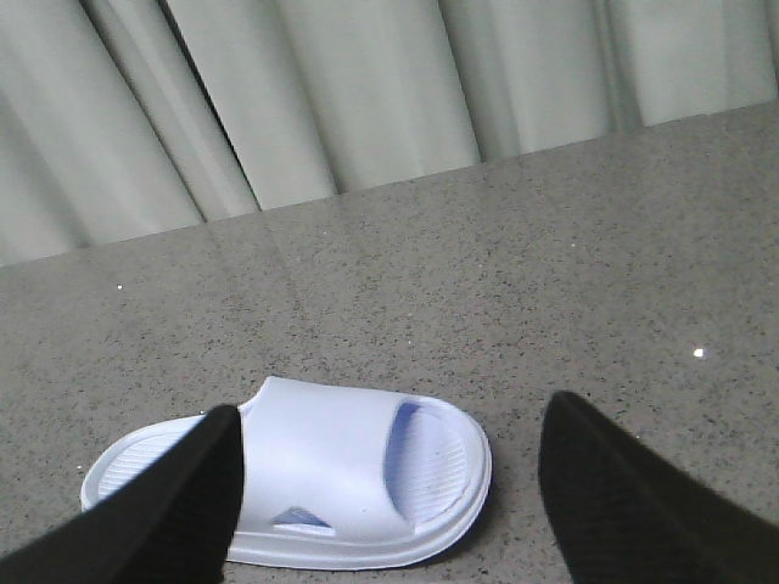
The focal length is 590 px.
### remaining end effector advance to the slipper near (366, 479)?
13.3cm in the pointing direction.

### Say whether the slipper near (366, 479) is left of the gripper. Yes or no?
yes

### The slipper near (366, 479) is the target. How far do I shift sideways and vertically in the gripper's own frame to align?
Move 1.2cm to the left and 11.8cm down.

